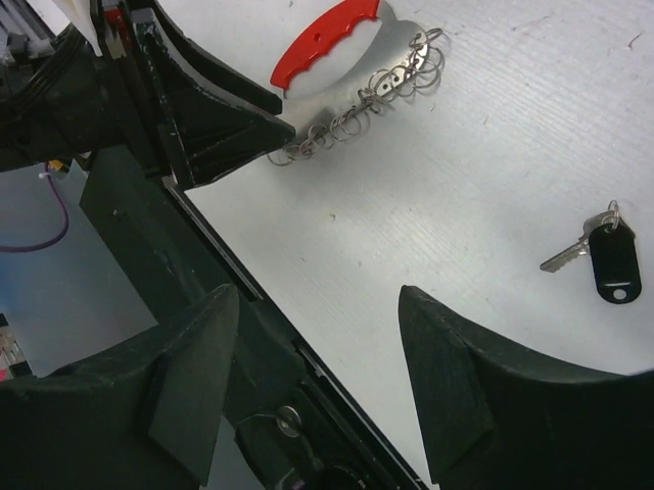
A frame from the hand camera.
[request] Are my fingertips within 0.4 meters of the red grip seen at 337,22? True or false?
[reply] True
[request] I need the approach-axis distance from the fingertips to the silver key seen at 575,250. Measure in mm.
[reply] The axial distance from the jaws to the silver key seen at 575,250 is 73 millimeters.
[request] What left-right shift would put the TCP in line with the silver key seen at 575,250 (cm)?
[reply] Lining my fingers up with the silver key seen at 575,250 takes a sideways move of 15.7 centimeters right.
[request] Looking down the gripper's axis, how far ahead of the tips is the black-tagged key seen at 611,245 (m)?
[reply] The approach depth from the fingertips to the black-tagged key seen at 611,245 is about 0.067 meters.
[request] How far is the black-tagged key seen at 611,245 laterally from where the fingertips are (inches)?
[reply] The left/right displacement of the black-tagged key seen at 611,245 relative to the tool tip is 6.7 inches right.
